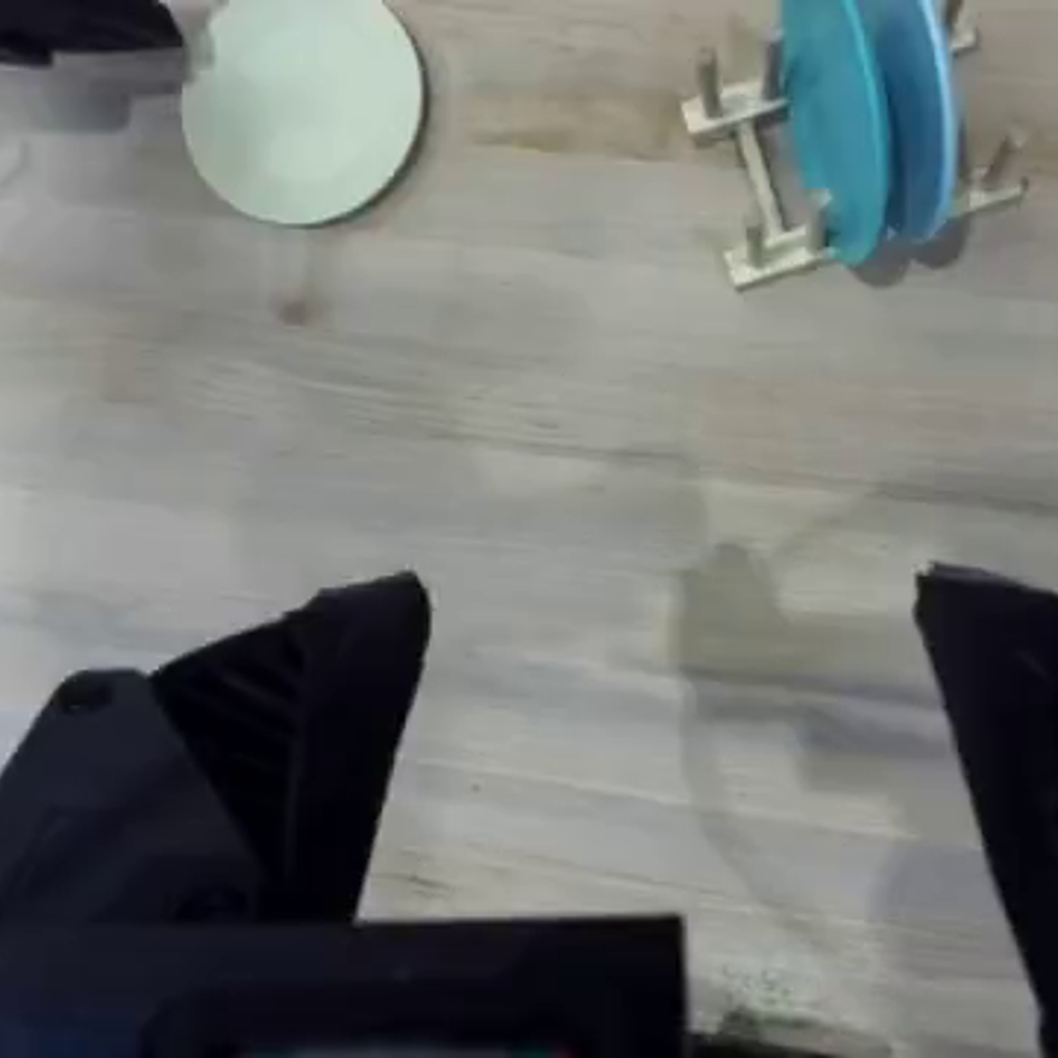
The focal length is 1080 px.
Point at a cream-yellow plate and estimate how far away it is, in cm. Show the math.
Position in the image: (304, 92)
Edges: (183, 113), (421, 113)
Span in pixels = 421 - 183 = 238 px
Real span: about 11.4 cm
Distance from the camera = focal length * real span / span in pixels = 1080 * 11.4 / 238 = 51.7 cm
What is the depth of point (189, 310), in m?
0.503
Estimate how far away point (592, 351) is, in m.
0.482
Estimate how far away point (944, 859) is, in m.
0.461
